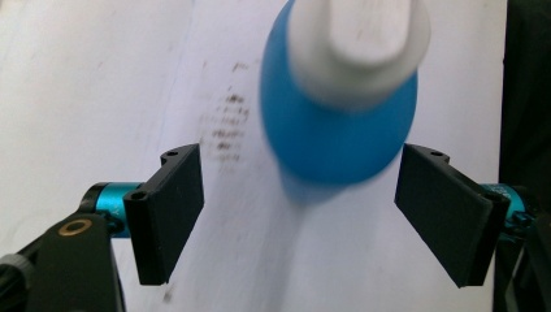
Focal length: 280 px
Prompt: camera to point (146, 186) distance pls
Use millimeters. Answer in JSON.
Response: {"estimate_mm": 76}

Prompt: Can you tell how far point (445, 34) is from the camera in millimeters? Answer in JSON.
Response: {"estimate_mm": 266}

Prompt: Please tell me the depth of point (59, 35) as seen from the camera. Use millimeters. Answer in JSON.
Response: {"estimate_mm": 285}

Prompt: Between point (59, 35) and point (122, 155), how far is it in millimeters? Answer in JSON.
Response: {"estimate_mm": 148}

Prompt: If you measured straight from point (445, 34) to point (230, 131) with a ruler, what would you get in millimeters? Answer in JSON.
Response: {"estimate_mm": 223}

Prompt: Please determine how far apart point (146, 186) and point (226, 290) are. Use millimeters. Answer in JSON.
Response: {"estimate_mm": 188}

